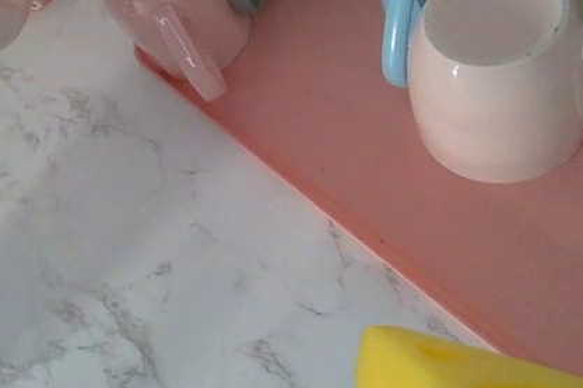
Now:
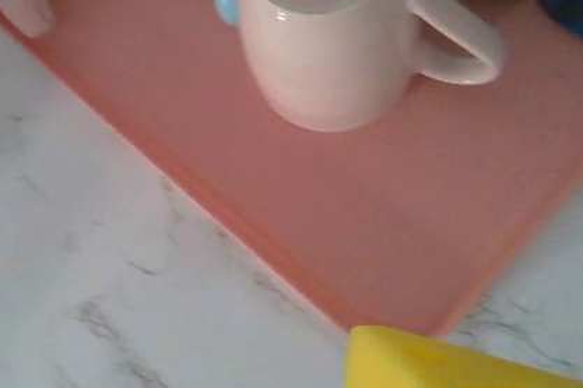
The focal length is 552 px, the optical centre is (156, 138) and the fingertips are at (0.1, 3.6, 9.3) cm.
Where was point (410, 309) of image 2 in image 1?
out of view
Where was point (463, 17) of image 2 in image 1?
out of view
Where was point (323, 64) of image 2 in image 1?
[498, 113]
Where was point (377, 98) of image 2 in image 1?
[552, 149]
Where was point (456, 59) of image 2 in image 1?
out of view
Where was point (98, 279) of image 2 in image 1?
[269, 319]
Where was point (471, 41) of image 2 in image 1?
out of view
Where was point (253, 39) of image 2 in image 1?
[426, 94]
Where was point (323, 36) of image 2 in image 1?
[499, 87]
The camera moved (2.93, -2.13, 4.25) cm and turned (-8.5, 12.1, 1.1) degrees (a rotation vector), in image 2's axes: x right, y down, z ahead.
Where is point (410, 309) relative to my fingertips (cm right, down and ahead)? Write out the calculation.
In image 1: out of view, so can't triangulate
Estimated depth ≈ 24.9 cm
Right of the camera ≈ 11.6 cm
Down from the camera ≈ 7.8 cm
Offset = (right, down, depth) - fingertips = (11.6, 7.8, 24.9) - (0.1, 3.6, 9.3) = (11.5, 4.2, 15.6) cm
Between the fingers? no
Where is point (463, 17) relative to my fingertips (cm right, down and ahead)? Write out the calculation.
In image 1: out of view, so can't triangulate
Estimated depth ≈ 21.0 cm
Right of the camera ≈ 11.8 cm
Down from the camera ≈ -4.7 cm
Offset = (right, down, depth) - fingertips = (11.8, -4.7, 21.0) - (0.1, 3.6, 9.3) = (11.7, -8.3, 11.7) cm
Between the fingers? no
